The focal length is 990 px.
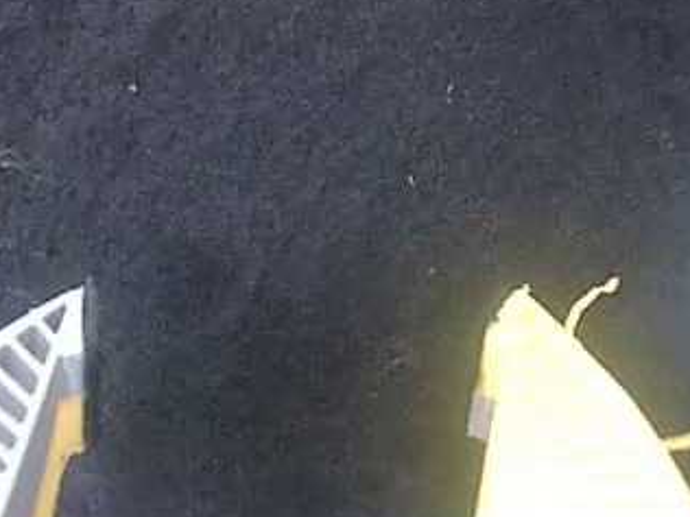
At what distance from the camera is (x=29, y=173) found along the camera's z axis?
5.22 inches

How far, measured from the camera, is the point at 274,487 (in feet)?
0.470

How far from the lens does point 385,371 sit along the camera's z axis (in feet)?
0.477

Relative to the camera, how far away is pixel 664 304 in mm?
153

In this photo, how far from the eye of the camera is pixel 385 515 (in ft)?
0.482

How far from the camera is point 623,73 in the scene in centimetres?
14.9

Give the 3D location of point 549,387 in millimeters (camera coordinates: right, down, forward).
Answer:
(22, 14, 113)

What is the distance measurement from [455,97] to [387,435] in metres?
0.049

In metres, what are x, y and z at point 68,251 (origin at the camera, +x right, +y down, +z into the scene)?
(-0.038, -0.001, 0.135)

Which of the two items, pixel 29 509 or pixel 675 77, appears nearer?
pixel 29 509

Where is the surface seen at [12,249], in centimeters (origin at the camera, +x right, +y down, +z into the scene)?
(-4.6, -0.1, 13.3)

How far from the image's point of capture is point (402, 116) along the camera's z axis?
0.470 ft

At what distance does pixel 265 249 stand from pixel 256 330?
0.038ft

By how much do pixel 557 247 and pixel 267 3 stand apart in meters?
0.054

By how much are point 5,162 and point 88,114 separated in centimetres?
1.3

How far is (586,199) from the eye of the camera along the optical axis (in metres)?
0.150

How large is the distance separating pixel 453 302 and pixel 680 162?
39 millimetres

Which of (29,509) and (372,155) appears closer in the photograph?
(29,509)

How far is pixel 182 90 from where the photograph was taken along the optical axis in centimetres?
13.6

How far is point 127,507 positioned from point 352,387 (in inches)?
1.41
